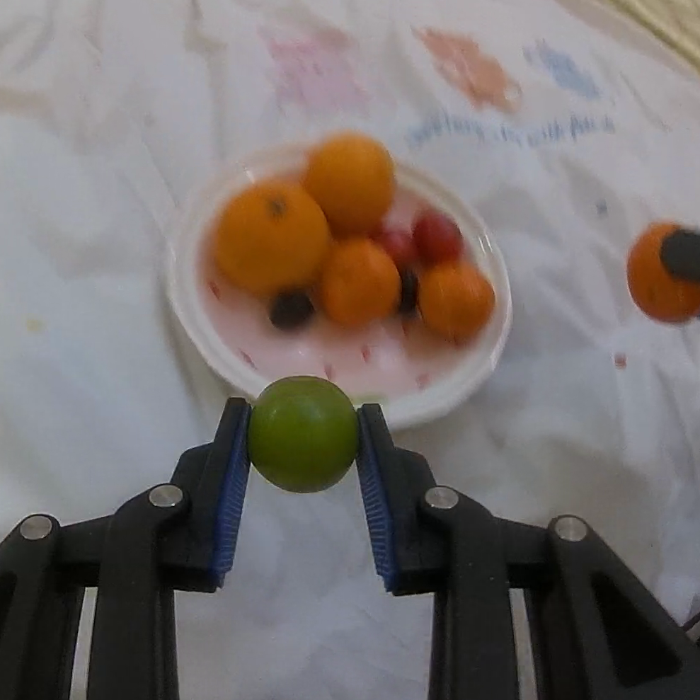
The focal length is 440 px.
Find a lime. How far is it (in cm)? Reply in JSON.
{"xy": [304, 423], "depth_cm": 10.8}
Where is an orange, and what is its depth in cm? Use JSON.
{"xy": [272, 234], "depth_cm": 21.5}
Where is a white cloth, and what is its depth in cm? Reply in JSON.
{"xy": [115, 56], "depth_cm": 32.3}
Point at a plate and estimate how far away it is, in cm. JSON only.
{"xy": [391, 362], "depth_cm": 23.7}
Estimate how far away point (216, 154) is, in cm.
28.6
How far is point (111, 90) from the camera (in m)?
0.301
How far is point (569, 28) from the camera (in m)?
0.483
